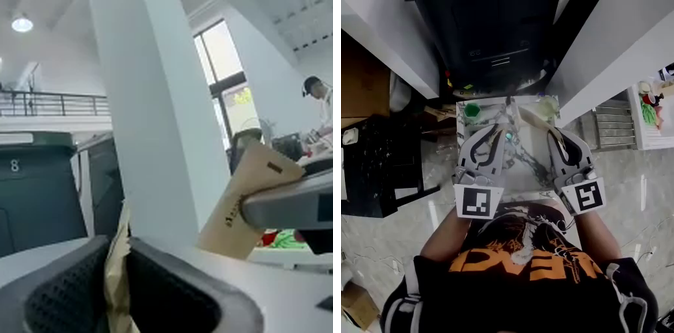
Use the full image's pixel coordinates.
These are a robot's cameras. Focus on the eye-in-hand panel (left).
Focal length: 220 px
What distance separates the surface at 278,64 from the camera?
445 centimetres
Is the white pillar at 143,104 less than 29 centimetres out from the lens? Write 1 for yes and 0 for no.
0
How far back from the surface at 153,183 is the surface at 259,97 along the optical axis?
432 centimetres
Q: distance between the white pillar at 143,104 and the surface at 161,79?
9 centimetres
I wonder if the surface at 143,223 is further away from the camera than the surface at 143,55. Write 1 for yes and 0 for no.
1
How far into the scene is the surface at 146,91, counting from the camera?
55 centimetres
